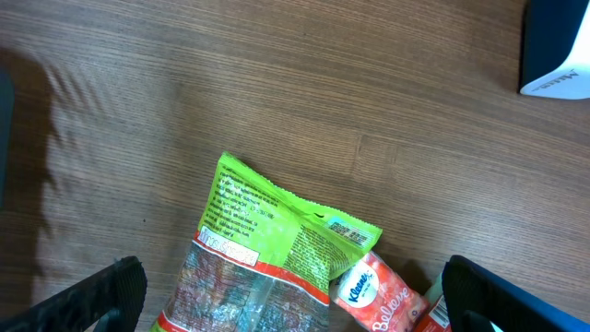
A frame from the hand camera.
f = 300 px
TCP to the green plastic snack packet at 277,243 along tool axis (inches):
4.1
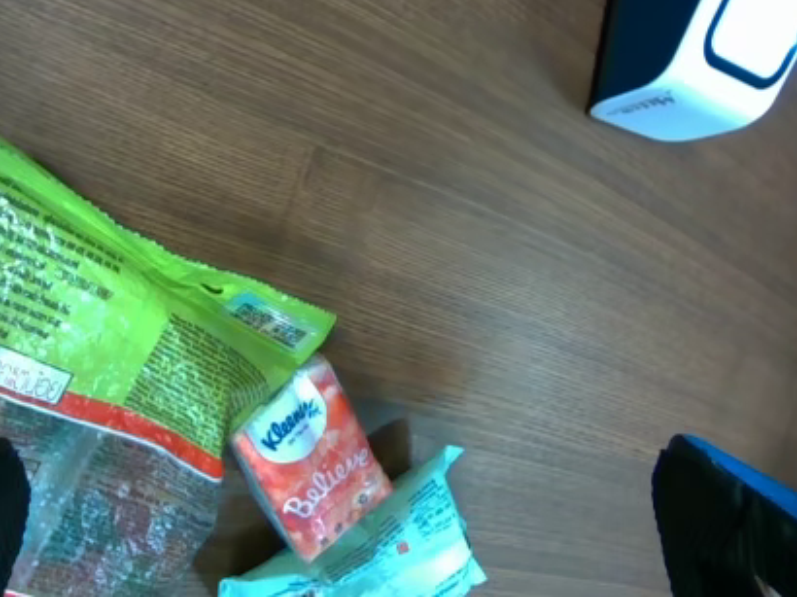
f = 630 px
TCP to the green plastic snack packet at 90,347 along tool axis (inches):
4.0
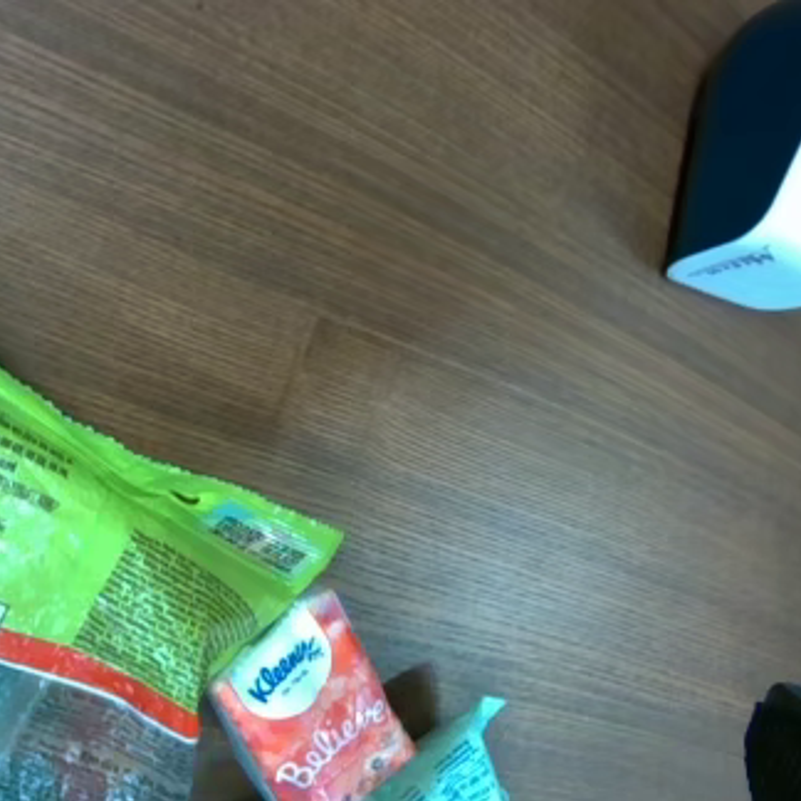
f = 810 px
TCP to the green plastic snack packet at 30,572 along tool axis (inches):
4.0
